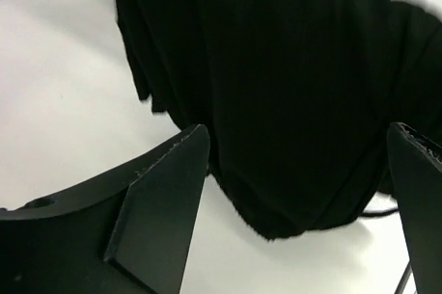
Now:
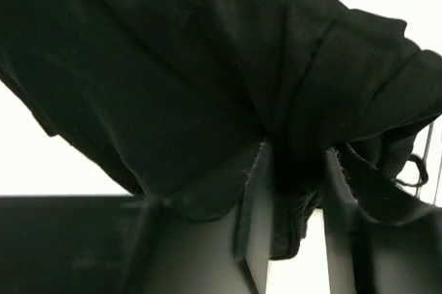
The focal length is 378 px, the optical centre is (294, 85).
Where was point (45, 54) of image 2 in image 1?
[160, 7]
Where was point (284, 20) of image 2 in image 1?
moved
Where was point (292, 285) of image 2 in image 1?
[291, 283]
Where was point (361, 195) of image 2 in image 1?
on the gripper
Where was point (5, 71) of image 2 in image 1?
[125, 18]
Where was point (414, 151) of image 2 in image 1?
hidden
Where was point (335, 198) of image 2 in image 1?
on the gripper
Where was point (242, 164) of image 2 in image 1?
on the gripper
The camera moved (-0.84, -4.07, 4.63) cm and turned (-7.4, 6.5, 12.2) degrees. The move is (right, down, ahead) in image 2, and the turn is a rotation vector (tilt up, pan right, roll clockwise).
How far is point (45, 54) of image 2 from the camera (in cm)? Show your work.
Same point in image 1: (160, 7)
Lens distortion: small
With the camera's turn undone = (160, 7) rotated by (7.4, -6.5, -12.2) degrees = (84, -13)
Parallax in y = -13 - 54 = -67 px
Pixels from centre = -13 - 85 = -98 px
Depth = (focal length · move down - pixels from centre · move ahead) / parallax = (378 · (-4.07) - (-98) · 4.63) / (-67) = (-1538.46 - (-453.74)) / (-67) = -1084.72 / (-67) = 16.2 cm
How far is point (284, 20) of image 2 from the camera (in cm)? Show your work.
Same point in image 1: it moved, so can't triangulate
Depth by eye ≈ 12.3 cm
